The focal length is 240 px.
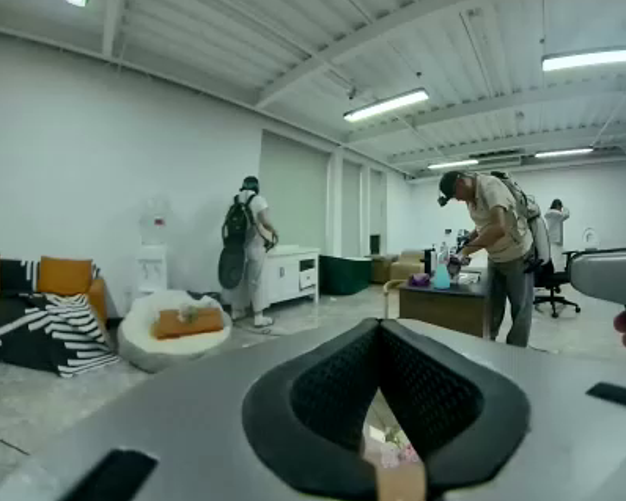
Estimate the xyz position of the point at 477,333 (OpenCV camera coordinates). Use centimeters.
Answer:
(77.5, 45.3, 99.0)

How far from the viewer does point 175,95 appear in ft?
7.724

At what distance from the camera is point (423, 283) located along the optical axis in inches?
48.32

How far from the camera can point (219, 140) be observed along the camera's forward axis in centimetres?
282.1

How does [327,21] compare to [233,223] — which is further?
[233,223]

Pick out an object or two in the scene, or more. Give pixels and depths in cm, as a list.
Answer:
- backpack (238,222): 253.5 cm
- person (494,250): 128.0 cm

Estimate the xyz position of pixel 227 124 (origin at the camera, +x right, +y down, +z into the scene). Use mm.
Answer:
(-1190, -1572, 2849)

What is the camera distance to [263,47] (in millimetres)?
1903

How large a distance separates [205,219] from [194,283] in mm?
758

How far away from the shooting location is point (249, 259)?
2.605m

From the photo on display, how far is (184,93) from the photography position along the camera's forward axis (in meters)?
2.420

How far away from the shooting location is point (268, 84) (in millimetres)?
2577

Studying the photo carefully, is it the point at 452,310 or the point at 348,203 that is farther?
the point at 348,203

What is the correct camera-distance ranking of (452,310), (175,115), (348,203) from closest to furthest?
(452,310) → (175,115) → (348,203)

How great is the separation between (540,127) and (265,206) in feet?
15.254

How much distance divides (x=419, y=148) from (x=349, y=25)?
11.320ft

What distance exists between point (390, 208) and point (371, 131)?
208.2 centimetres

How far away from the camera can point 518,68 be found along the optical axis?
4.728ft
